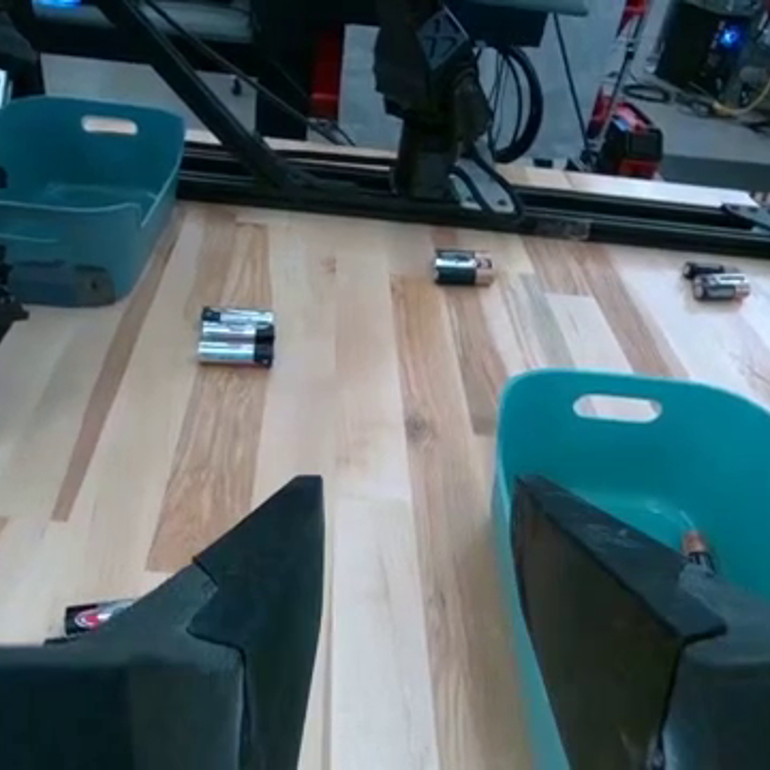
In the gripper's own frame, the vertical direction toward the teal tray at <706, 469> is down.
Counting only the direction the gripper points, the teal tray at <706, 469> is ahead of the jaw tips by 24 cm.
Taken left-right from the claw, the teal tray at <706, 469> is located 18 cm to the right.
